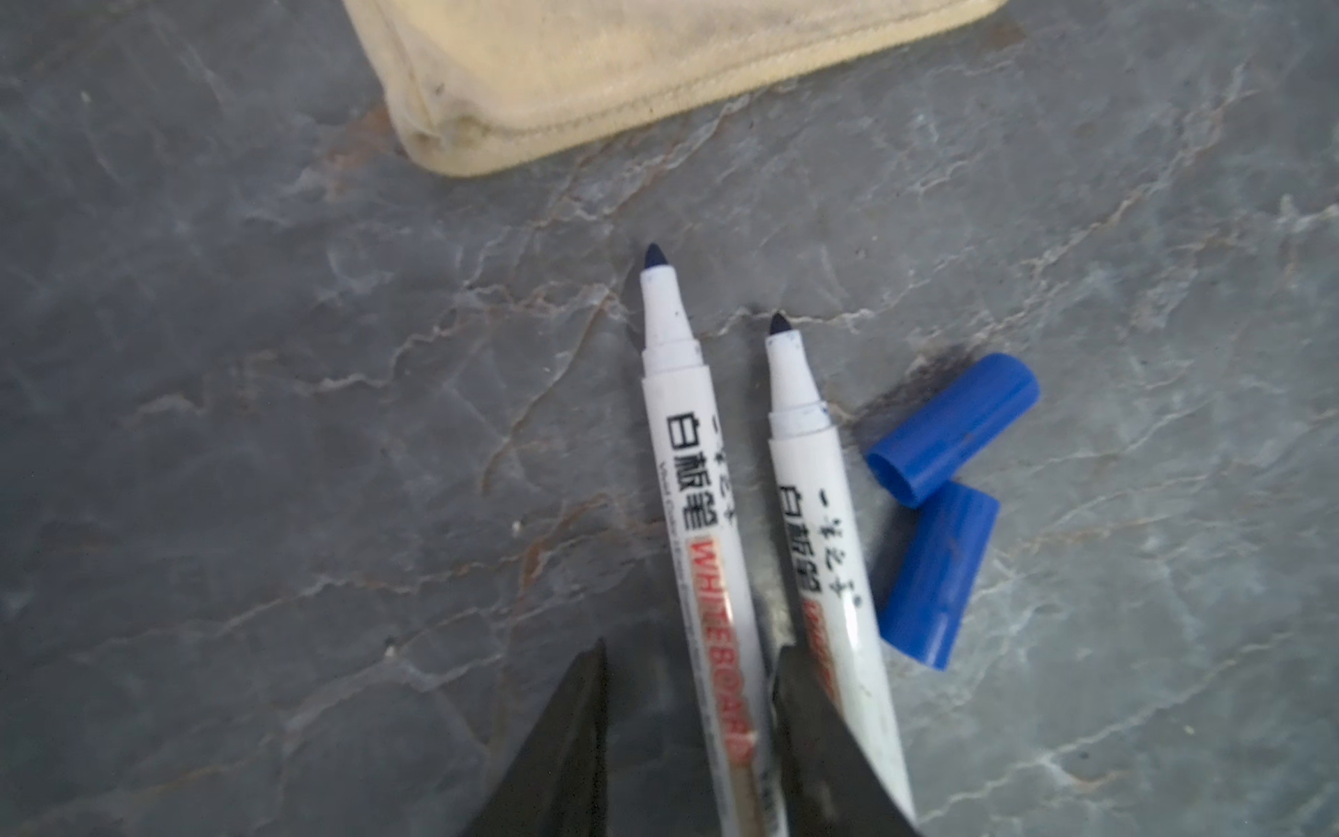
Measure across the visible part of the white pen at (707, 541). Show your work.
Real size ≈ 1.3 cm
Edges: (671, 548), (739, 536)
Size in pixels = √((739 − 671)² + (548 − 536)²) = 69 px
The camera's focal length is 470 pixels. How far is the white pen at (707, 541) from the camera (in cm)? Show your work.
Depth = focal length × real size / size in pixels = 470 × 1.3 / 69 = 8.9 cm
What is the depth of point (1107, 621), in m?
0.110
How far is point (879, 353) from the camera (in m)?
0.105
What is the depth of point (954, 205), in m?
0.106
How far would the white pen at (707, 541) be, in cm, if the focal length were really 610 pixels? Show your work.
Depth = focal length × real size / size in pixels = 610 × 1.3 / 69 = 11.5 cm
